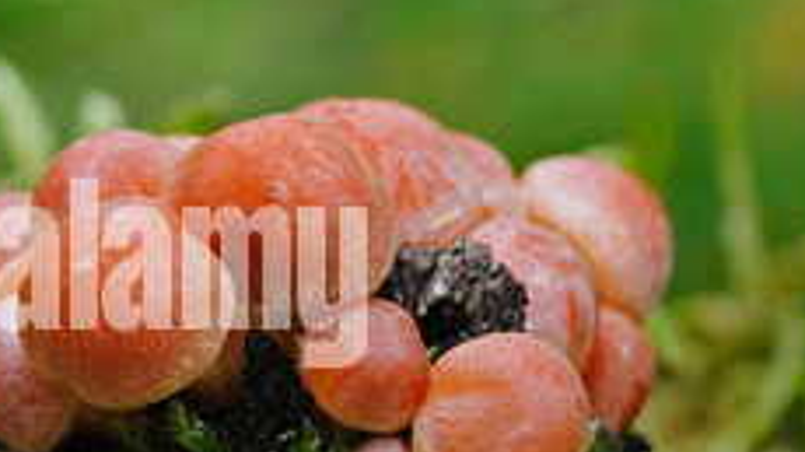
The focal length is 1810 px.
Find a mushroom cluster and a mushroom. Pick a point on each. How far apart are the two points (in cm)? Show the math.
Mushroom cluster: at (313, 282), depth: about 15.2 cm
Mushroom: at (288, 215), depth: about 14.9 cm
Difference in the image plane: about 0.6 cm
Depth difference = 15.2 - 14.9 = 0.3 cm
Straight-line distance = sqrt(difference in the image plane^2 + depth difference^2) = sqrt(0.6^2 + 0.3^2) = 0.7 cm
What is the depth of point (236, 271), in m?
0.152
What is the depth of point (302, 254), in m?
0.150
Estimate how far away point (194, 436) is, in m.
0.158
